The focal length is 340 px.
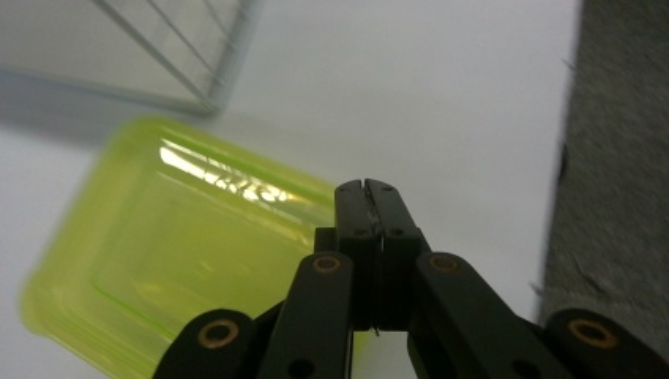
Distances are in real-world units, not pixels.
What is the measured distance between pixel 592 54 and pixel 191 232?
44.11 inches

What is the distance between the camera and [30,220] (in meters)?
0.226

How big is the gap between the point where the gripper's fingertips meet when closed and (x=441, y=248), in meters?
0.088

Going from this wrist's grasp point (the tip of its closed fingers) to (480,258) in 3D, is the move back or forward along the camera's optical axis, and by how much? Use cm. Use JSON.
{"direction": "forward", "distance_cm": 6.6}

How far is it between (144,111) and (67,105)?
6.4 centimetres

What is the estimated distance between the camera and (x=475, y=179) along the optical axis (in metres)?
0.187

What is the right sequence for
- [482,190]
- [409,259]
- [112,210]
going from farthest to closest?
[112,210] > [482,190] > [409,259]

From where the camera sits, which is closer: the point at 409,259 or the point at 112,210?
the point at 409,259

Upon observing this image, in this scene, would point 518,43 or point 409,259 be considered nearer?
point 409,259

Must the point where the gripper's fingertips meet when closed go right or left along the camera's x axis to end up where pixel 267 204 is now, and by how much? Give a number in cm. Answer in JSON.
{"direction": "left", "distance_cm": 4.8}

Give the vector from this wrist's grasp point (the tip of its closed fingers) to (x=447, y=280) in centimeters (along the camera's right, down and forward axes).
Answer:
(1.3, 1.1, -4.6)

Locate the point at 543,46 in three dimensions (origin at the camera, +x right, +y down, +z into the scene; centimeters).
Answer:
(12.2, -8.3, 19.8)

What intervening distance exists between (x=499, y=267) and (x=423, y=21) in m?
0.152

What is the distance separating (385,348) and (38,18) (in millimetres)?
324

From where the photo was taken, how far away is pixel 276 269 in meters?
0.192

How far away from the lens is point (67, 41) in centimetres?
23.6

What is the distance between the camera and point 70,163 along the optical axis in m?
0.231

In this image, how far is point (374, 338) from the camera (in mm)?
178

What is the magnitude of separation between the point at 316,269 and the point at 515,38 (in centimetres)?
20.1

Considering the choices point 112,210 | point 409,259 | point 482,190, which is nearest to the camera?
point 409,259

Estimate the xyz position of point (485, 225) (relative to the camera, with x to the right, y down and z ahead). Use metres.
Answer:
(0.080, 0.019, 0.181)

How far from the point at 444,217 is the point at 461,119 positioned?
0.189 ft

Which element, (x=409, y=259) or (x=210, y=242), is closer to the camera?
(x=409, y=259)

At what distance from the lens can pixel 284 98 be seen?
0.216 meters

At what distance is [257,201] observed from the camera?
20.4cm

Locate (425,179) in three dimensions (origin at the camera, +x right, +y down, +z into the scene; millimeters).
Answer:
(51, -6, 192)

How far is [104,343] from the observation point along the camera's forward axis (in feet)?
0.652
